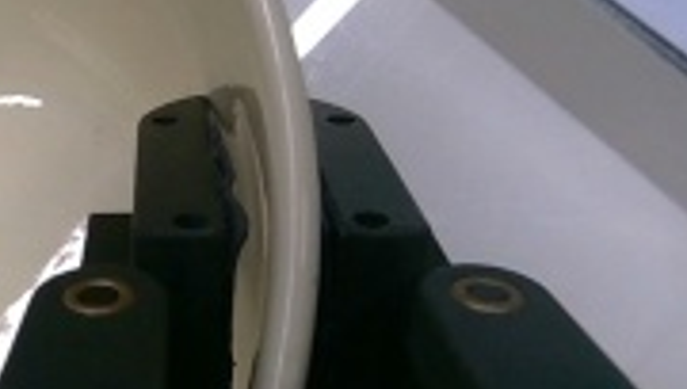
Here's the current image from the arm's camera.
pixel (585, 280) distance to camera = 123 millimeters
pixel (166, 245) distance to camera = 79 millimeters
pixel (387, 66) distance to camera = 134 millimeters
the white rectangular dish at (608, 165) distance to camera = 127 millimeters
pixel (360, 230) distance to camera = 81 millimeters
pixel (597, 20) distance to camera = 117 millimeters
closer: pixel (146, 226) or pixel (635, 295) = pixel (146, 226)
